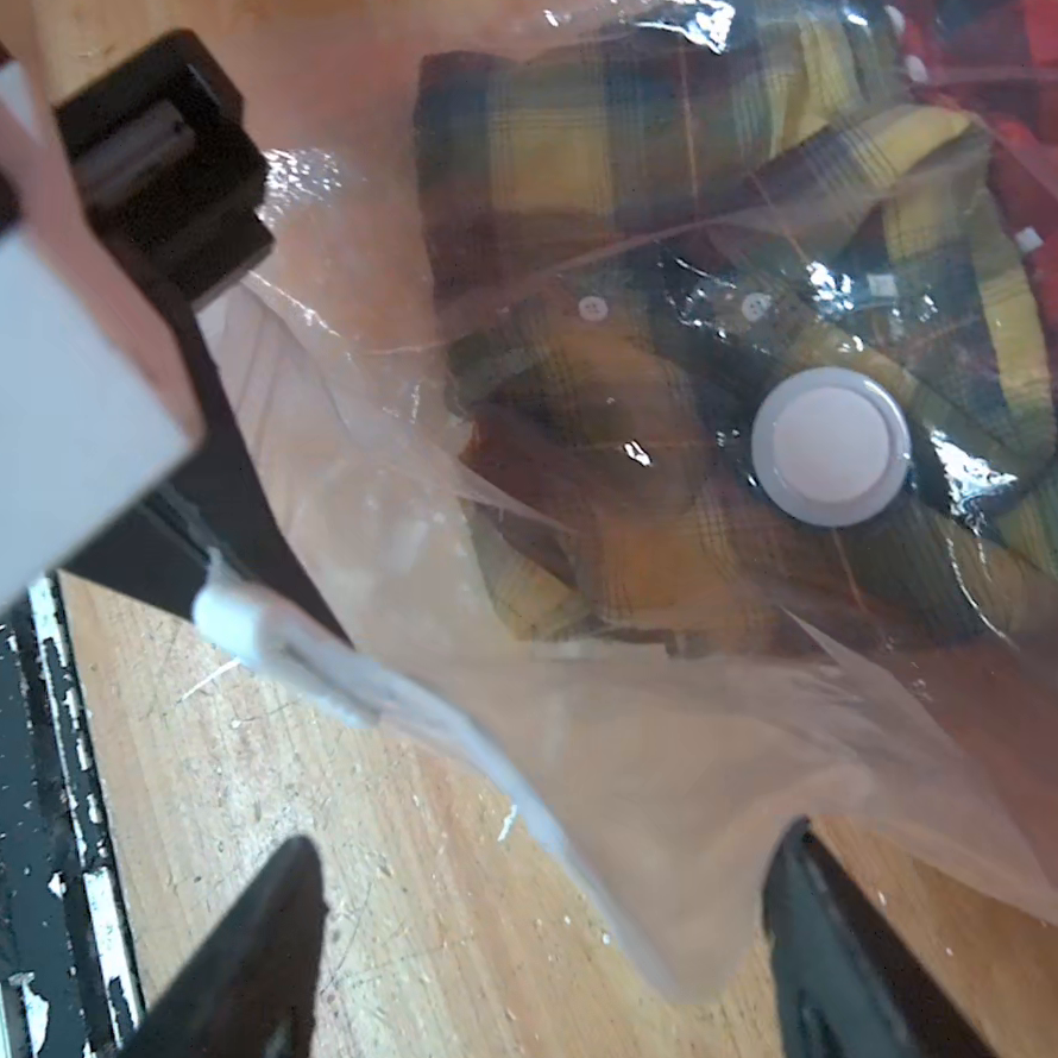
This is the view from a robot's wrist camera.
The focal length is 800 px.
the white valve cap at (x=829, y=453) grip opening	62mm
